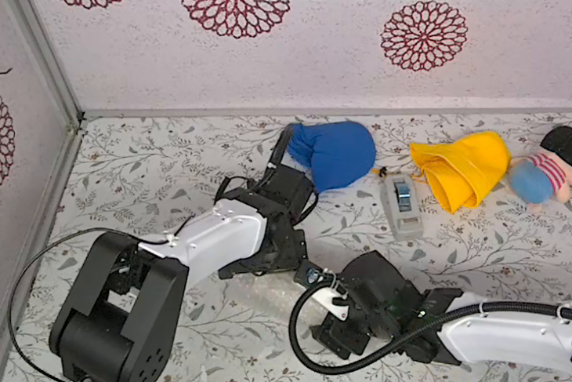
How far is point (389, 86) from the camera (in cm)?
124.1
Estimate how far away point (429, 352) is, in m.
0.657
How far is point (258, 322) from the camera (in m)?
0.940
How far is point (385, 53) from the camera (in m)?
1.188
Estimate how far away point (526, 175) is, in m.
1.061
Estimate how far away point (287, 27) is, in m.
1.126
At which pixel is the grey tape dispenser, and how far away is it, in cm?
(403, 190), 104.0 cm
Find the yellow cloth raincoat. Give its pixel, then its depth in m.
(461, 170), 1.045 m
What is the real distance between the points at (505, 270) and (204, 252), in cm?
60.7
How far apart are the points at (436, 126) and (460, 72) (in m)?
0.124
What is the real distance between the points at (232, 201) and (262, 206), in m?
0.037
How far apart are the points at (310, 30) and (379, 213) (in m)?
0.376
